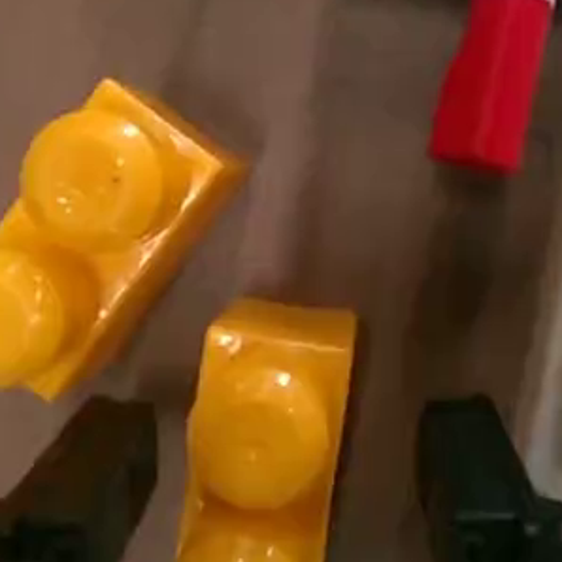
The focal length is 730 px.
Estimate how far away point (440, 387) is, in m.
0.183
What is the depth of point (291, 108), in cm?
18.4
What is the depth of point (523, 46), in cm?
13.1
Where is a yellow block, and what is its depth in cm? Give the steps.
Position in the image: (264, 455)
Edges: (186, 462), (334, 480)
Span in pixels = sqrt((334 - 186)^2 + (480 - 462)^2) = 149 px
True span: about 2.9 cm
Distance from the camera = focal length * true span / span in pixels = 730 * 2.9 / 149 = 14.2 cm
